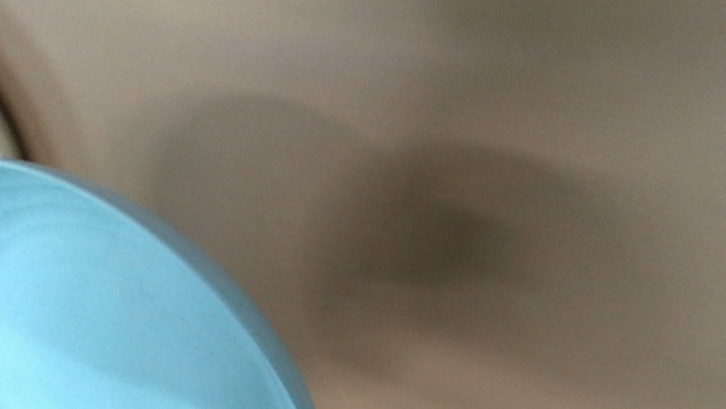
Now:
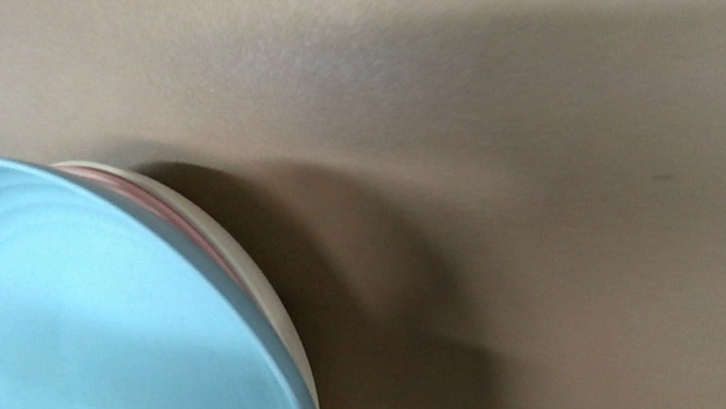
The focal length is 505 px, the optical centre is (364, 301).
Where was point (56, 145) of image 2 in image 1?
out of view
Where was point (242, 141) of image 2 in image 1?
out of view
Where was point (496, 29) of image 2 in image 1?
out of view
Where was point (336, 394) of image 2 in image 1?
[25, 125]
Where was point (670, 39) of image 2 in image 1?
out of view
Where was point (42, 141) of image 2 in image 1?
out of view
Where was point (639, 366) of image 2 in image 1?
[112, 79]
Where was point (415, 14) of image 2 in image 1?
out of view
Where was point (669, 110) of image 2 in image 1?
out of view
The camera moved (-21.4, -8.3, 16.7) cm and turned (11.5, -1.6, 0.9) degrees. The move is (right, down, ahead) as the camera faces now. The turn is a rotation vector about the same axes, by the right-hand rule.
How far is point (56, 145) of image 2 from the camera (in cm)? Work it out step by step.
Match in image 1: out of view, so can't triangulate
Depth by eye ≈ 22.7 cm
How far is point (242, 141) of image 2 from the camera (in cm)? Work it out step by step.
Match in image 1: out of view, so can't triangulate
Depth by eye ≈ 17.8 cm
